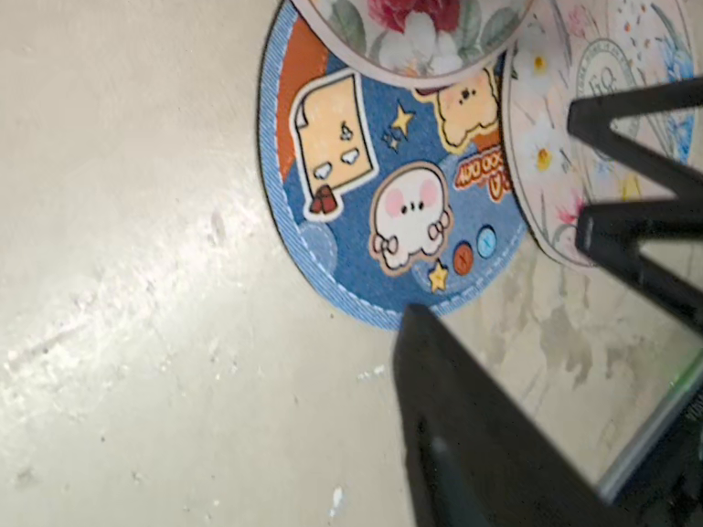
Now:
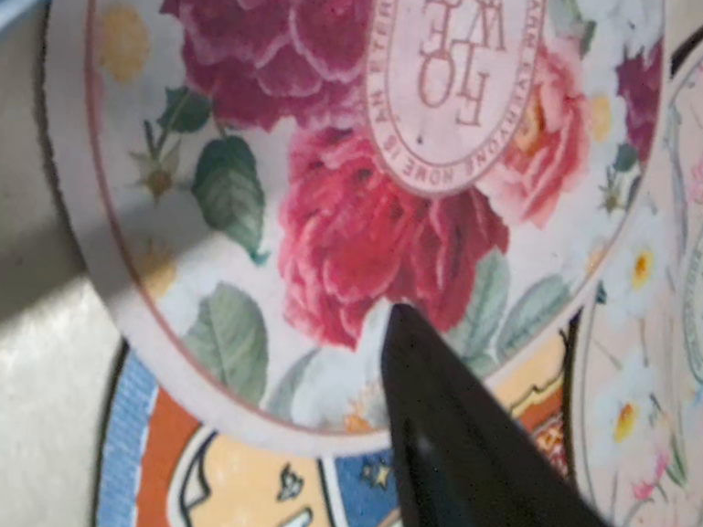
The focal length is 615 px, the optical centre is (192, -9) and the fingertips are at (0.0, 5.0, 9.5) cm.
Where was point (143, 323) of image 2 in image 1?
[310, 12]
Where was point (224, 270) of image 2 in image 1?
out of view
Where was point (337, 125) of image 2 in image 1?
out of view
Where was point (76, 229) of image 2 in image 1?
out of view
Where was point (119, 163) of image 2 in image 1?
out of view
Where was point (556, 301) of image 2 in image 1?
[511, 22]
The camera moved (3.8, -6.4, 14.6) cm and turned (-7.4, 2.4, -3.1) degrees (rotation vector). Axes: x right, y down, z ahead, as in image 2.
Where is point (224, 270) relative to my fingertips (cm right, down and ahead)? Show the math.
Match in image 1: out of view, so can't triangulate
Estimated depth ≈ 11.8 cm
Right of the camera ≈ 0.6 cm
Down from the camera ≈ 5.0 cm
Offset = (right, down, depth) − fingertips = (0.6, 5.0, 11.8) − (0.0, 5.0, 9.5) = (0.6, 0.0, 2.3) cm
Would the fingertips close on that exact spot? no
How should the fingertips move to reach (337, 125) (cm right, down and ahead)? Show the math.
Match in image 1: out of view, so can't triangulate
Estimated depth ≈ 12.7 cm
Right of the camera ≈ 3.0 cm
Down from the camera ≈ 2.6 cm
Offset = (right, down, depth) − fingertips = (3.0, 2.6, 12.7) − (0.0, 5.0, 9.5) = (3.0, -2.4, 3.2) cm
Would the fingertips close on that exact spot? no
